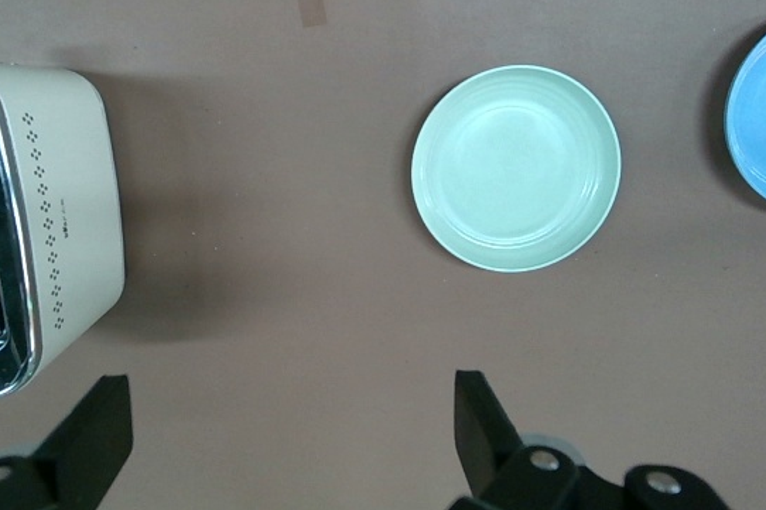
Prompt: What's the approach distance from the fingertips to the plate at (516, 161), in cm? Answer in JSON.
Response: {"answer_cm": 37.5}

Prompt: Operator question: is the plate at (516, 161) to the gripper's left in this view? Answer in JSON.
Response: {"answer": false}

